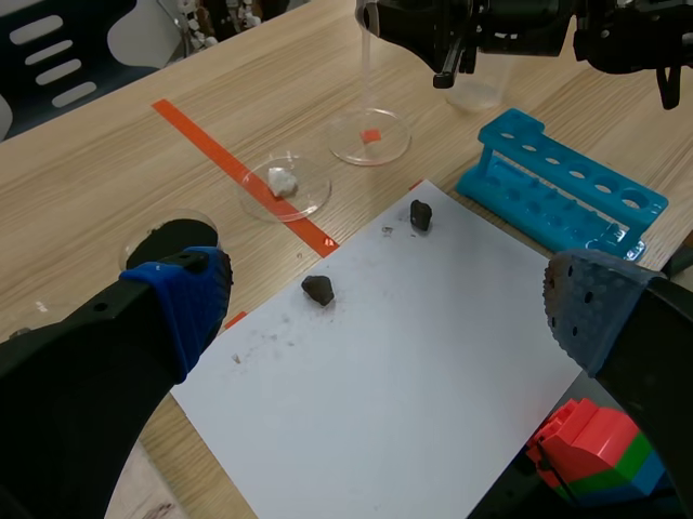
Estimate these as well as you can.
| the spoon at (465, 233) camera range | can't see any spoon |
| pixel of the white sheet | (413, 357) |
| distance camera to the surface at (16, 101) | 949mm |
